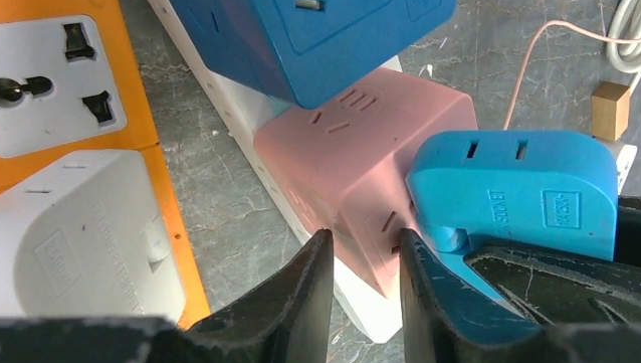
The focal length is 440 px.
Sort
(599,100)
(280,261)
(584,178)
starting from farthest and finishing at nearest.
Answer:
(599,100) → (280,261) → (584,178)

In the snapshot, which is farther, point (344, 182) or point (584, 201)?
point (344, 182)

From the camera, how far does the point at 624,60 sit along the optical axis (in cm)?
36.0

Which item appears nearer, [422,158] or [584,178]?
[584,178]

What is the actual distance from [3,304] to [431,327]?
0.288 feet

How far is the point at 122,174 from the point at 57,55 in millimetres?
36

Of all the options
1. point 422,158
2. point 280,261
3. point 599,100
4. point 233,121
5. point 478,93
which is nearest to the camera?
point 422,158

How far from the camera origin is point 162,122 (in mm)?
179

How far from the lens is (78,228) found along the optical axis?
11.1 centimetres

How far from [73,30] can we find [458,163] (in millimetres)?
111

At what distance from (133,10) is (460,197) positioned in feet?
0.424

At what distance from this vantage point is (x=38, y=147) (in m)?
0.131

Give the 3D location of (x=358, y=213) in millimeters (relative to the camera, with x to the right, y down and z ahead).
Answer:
(12, 10, 130)

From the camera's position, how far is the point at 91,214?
116mm

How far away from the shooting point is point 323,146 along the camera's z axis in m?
0.142

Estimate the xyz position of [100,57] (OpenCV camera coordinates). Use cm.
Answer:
(-6.2, -3.5, 13.2)

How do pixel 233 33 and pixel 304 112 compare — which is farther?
pixel 304 112

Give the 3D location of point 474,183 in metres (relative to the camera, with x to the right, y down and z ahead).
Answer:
(0.042, 0.001, 0.113)

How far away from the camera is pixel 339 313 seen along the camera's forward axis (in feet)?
0.931

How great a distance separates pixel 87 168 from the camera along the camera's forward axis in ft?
0.391

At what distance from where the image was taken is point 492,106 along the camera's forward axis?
30.0 cm
